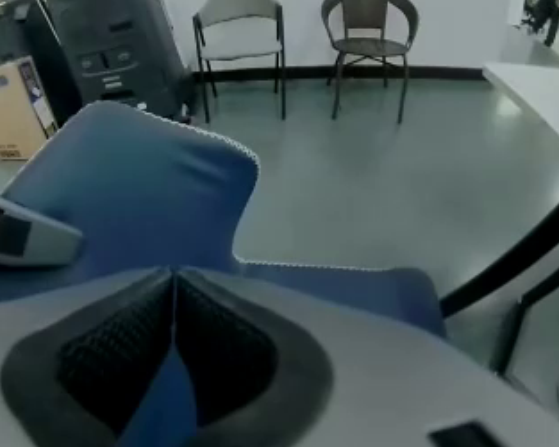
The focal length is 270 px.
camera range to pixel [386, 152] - 1.41 metres
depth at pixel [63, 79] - 1.23 metres
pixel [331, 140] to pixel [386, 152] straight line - 0.29 metres
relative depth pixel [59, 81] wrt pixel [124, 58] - 0.20 metres
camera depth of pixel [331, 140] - 1.46 metres
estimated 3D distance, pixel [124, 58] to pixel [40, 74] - 0.76 metres
